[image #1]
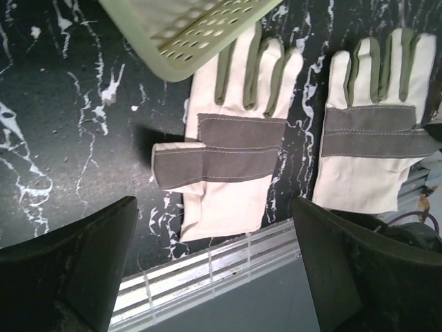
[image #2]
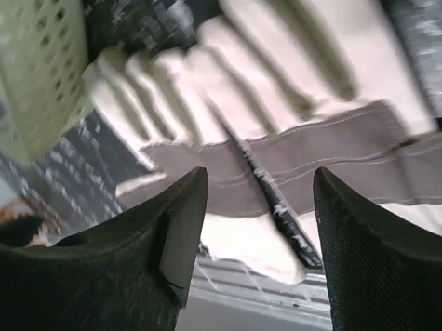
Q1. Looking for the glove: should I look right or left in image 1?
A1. right

